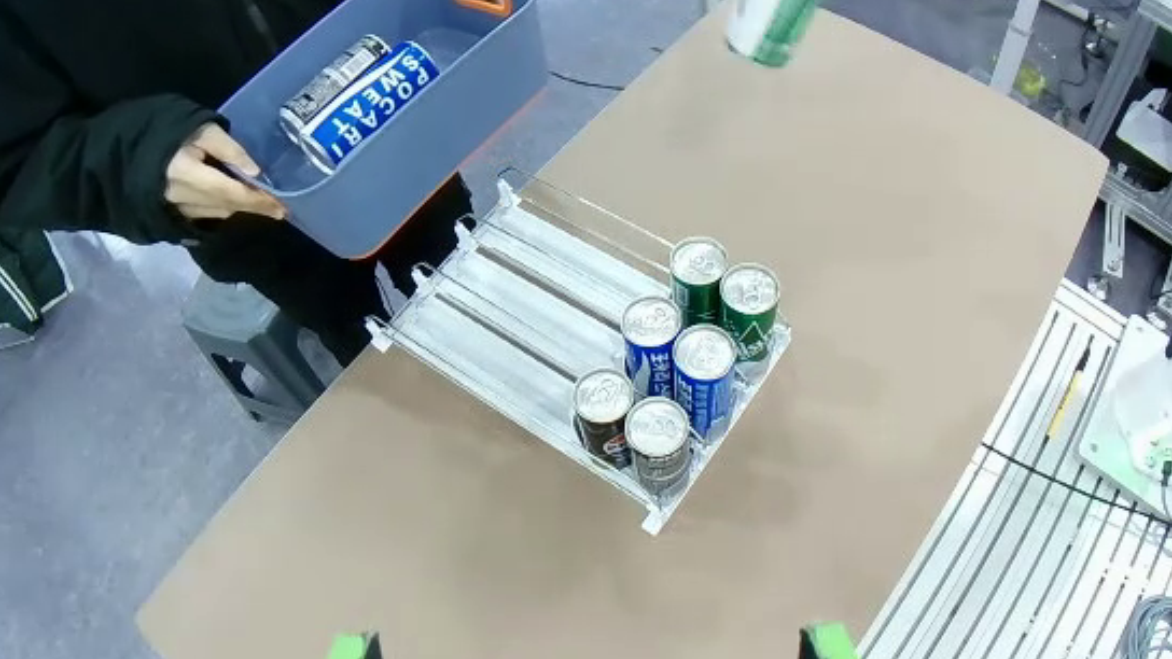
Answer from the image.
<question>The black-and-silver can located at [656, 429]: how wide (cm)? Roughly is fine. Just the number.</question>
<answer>5</answer>
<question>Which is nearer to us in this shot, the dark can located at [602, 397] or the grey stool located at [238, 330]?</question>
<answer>dark can</answer>
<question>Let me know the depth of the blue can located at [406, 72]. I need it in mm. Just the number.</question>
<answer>632</answer>
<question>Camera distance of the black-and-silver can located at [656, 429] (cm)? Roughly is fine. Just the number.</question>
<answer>62</answer>
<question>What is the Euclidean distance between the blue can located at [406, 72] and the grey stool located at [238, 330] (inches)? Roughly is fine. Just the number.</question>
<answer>39</answer>
